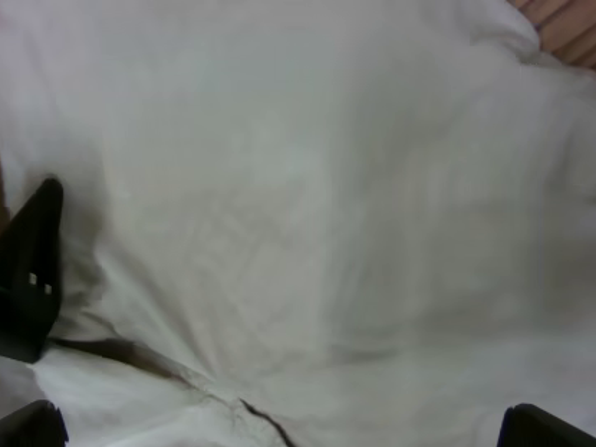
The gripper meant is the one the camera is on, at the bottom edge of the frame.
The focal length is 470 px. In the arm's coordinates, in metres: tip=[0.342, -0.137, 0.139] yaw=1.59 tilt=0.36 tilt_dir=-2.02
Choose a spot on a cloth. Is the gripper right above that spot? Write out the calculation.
Cloth: pixel (372, 216)
Spot straight below the gripper: (378, 251)
Offset right in the picture: about -0.003 m
Offset up in the picture: about 0.017 m
Picture right, in the arm's axes = (cos(yaw), sin(yaw)) = (cos(1.59), sin(1.59)) = (-0.019, 1.000)
Picture up, in the arm's axes = (-sin(yaw), cos(yaw)) = (-1.000, -0.019)
Move = offset right * picture right + offset up * picture up = -0.003 * (-0.019, 1.000) + 0.017 * (-1.000, -0.019) = (-0.017, -0.003) m
Goal = tip + move = (0.342, -0.137) + (-0.017, -0.003) = (0.325, -0.140) m
Distance to move = sqrt((-0.017)^2 + (-0.003)^2) = 0.017 m
Lined up (within 0.02 m)? 0.017 < 0.02, so yes
